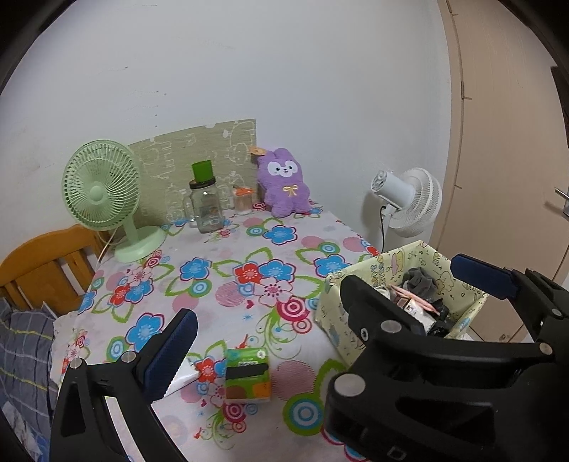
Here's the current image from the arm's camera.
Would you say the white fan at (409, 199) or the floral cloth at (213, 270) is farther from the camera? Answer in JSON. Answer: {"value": "white fan"}
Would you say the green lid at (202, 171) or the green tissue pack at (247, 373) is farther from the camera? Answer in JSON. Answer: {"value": "green lid"}
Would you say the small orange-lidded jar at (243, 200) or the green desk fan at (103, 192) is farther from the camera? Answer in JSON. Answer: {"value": "small orange-lidded jar"}
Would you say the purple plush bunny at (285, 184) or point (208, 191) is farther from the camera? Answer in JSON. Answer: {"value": "purple plush bunny at (285, 184)"}
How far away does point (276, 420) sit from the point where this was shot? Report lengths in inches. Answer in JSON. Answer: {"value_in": 7.8}
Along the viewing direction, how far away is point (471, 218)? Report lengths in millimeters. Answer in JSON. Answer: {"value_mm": 864}
